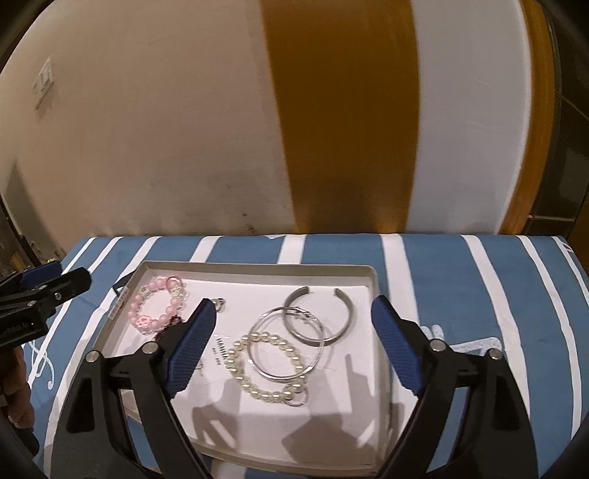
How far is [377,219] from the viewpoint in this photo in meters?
0.30

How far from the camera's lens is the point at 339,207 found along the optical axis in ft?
0.98

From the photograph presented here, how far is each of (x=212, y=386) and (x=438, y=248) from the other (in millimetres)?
306

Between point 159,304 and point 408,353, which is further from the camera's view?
point 159,304

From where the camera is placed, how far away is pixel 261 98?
9.21 inches

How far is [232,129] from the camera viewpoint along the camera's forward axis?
266mm

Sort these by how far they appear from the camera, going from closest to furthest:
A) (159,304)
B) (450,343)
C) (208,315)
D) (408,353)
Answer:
(408,353) < (208,315) < (450,343) < (159,304)

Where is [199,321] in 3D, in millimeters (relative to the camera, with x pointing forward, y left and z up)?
(89, 41, -36)

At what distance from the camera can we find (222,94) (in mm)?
234

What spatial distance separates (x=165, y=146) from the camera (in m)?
0.29

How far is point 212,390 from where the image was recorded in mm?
161

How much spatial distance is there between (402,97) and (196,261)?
0.33 m

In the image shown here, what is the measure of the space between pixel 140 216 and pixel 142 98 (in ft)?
0.82

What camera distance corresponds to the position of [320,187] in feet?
0.94

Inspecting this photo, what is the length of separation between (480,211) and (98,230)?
867 millimetres

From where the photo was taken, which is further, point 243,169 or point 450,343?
point 243,169

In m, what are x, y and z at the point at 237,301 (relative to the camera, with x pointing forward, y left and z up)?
(0.237, 0.062, -0.068)

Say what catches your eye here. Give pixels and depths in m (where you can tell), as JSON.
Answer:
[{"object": "cuff", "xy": [348, 321], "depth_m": 0.199}, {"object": "pearl bracelet", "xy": [236, 356]}, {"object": "thin silver bangle", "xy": [273, 378]}, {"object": "small pearl stud", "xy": [221, 304], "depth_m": 0.234}, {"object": "tray", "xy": [258, 267], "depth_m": 0.243}]
